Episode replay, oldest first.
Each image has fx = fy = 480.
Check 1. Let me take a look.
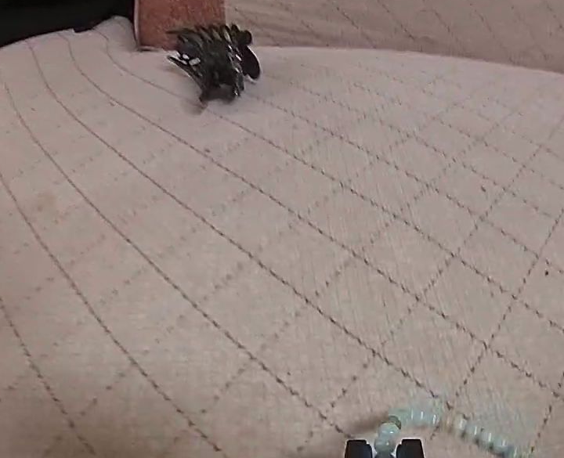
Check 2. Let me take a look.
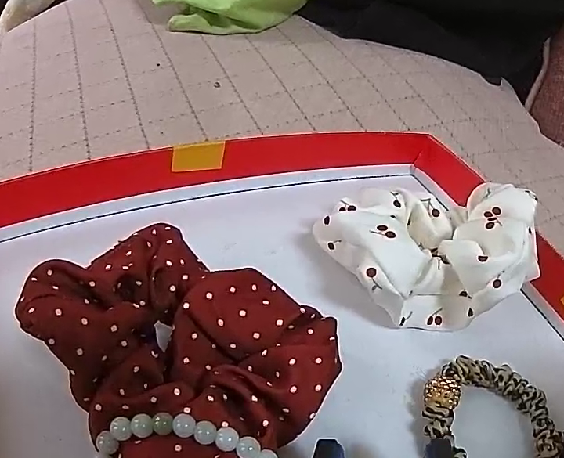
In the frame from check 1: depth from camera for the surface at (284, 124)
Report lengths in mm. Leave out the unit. 301
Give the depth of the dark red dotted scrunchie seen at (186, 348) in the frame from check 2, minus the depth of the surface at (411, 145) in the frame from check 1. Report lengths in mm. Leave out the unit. -148
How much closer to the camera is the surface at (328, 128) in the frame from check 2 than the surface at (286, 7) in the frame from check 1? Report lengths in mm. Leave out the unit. 121
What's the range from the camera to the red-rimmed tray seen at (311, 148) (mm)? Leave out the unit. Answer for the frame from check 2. 246
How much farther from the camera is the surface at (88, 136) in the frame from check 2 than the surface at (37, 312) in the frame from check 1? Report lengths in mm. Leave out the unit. 77
